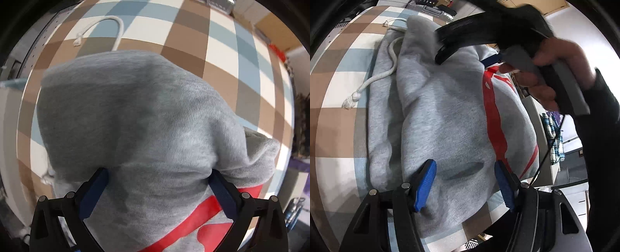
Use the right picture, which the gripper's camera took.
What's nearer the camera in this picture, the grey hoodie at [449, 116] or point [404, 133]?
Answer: Point [404, 133].
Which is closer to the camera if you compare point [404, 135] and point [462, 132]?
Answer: Point [404, 135].
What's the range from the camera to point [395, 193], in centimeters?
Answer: Around 6.2 centimeters.
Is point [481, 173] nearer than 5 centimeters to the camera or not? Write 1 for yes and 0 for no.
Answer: 0
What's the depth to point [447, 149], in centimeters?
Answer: Around 11.6 centimeters.
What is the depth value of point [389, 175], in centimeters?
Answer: Around 9.5 centimeters.
